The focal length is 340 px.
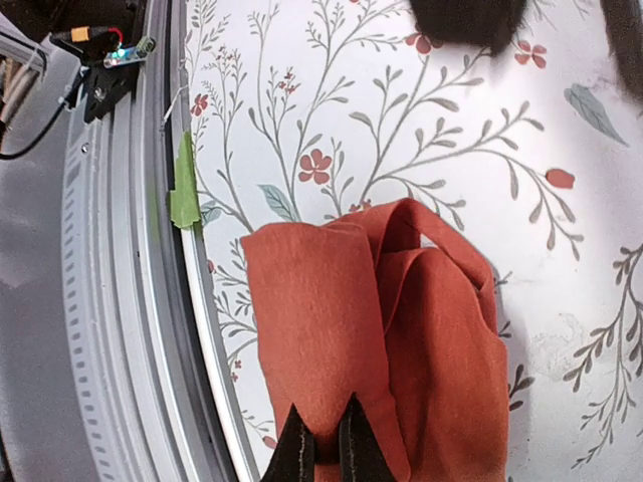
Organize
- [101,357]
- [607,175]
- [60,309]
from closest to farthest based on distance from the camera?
[607,175] → [101,357] → [60,309]

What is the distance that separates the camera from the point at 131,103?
222 millimetres

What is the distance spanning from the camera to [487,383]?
0.300ft

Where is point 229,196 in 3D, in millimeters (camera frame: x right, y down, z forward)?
(-45, -20, 159)

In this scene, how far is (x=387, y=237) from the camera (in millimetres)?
116

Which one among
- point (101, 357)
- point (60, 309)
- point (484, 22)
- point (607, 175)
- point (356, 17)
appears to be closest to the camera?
point (607, 175)

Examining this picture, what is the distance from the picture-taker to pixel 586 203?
0.094 m

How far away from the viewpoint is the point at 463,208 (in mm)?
113

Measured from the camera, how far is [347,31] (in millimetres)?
145

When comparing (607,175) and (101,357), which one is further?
(101,357)

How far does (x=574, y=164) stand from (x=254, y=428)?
0.549 ft

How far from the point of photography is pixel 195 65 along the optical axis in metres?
0.191

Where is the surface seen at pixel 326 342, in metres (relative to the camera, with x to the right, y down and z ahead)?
(0.001, 0.026, 0.083)

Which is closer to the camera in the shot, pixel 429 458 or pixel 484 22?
pixel 429 458

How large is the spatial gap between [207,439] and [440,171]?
18.3 centimetres

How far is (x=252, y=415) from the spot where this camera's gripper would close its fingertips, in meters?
0.060

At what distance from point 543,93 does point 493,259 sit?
68mm

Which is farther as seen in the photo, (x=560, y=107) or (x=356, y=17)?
(x=356, y=17)

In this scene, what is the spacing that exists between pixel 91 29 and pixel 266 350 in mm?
299

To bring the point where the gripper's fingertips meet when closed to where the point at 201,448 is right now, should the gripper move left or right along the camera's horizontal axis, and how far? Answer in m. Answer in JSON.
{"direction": "left", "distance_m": 0.068}

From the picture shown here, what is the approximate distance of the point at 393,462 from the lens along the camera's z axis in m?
0.089

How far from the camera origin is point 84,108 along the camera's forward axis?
256mm

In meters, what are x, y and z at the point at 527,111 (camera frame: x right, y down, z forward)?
(0.077, -0.047, 0.107)

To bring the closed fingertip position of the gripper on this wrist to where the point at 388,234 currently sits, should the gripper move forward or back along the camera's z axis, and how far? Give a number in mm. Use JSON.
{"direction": "forward", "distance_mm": 22}

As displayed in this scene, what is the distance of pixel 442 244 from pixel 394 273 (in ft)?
0.067

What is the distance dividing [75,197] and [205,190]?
160 mm

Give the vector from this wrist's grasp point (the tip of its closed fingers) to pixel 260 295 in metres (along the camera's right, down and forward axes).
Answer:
(-0.019, -0.036, 0.000)
